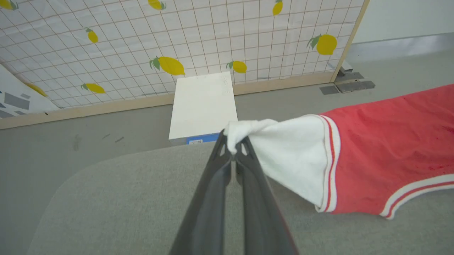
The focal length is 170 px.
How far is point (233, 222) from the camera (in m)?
0.188
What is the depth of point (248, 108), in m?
0.791
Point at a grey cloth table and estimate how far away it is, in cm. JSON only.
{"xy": [124, 198], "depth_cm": 22.4}
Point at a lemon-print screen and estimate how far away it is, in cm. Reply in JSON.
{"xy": [177, 42], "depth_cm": 59.6}
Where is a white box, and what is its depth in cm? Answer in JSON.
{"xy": [204, 106], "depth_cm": 61.4}
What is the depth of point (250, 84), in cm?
77.9
